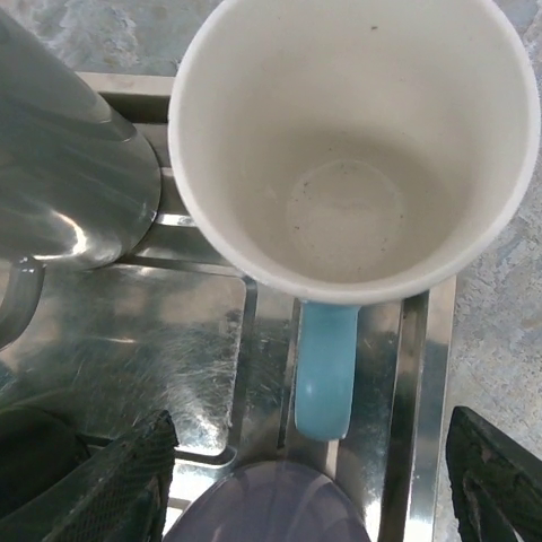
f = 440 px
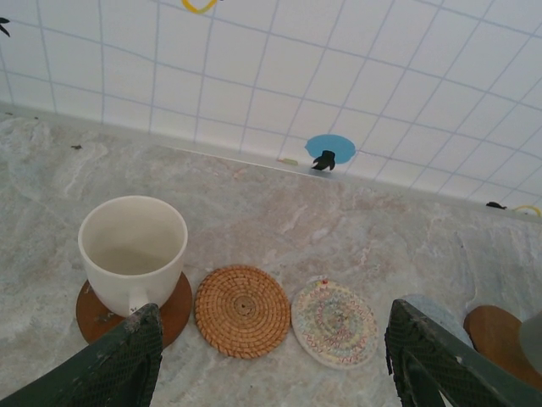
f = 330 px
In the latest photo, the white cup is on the left.
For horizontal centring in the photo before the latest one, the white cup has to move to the left.
